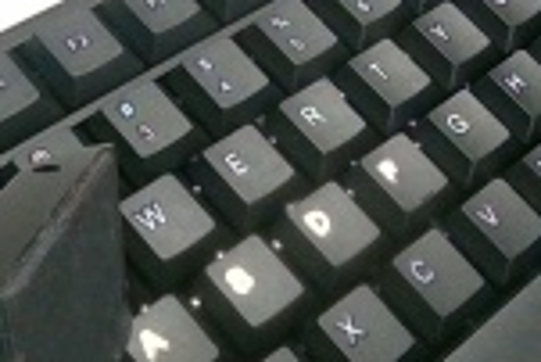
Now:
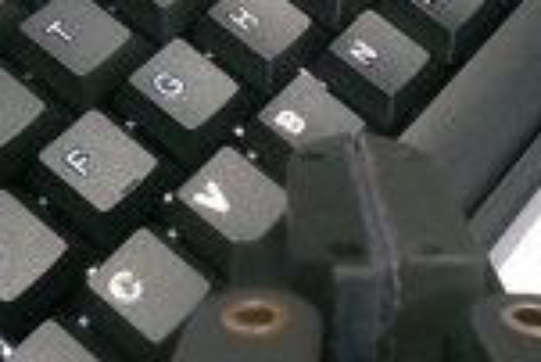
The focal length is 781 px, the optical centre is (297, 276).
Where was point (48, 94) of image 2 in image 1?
[360, 117]
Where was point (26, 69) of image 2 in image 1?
[345, 95]
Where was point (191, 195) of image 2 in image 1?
[471, 210]
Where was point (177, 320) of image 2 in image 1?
[456, 302]
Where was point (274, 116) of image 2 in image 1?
[535, 161]
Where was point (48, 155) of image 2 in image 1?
[366, 162]
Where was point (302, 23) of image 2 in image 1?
out of view
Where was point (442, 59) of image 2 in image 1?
out of view
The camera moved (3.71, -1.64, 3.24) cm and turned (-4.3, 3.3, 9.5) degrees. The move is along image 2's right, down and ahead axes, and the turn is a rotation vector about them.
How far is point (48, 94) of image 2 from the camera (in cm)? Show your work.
Match in image 1: (360, 117)
Lens distortion: small
Without the rotation = (360, 117) rotated by (4.3, -3.3, -9.5) degrees = (283, 51)
Disparity in x = 283 - 48 = 235 px
Pixels from centre = 283 - 297 = -14 px
Depth = (focal length * move right - pixels from centre * move ahead) / disparity = (781 * 3.71 - (-14) * 3.24) / 235 = (2897.51 - (-45.36)) / 235 = 2942.87 / 235 = 12.5 cm
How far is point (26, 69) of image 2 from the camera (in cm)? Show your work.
Match in image 1: (345, 95)
Lens distortion: small
Without the rotation = (345, 95) rotated by (4.3, -3.3, -9.5) degrees = (265, 31)
Disparity in x = 265 - 26 = 239 px
Pixels from centre = 265 - 297 = -32 px
Depth = (focal length * move right - pixels from centre * move ahead) / disparity = (781 * 3.71 - (-32) * 3.24) / 239 = (2897.51 - (-103.68)) / 239 = 3001.19 / 239 = 12.6 cm
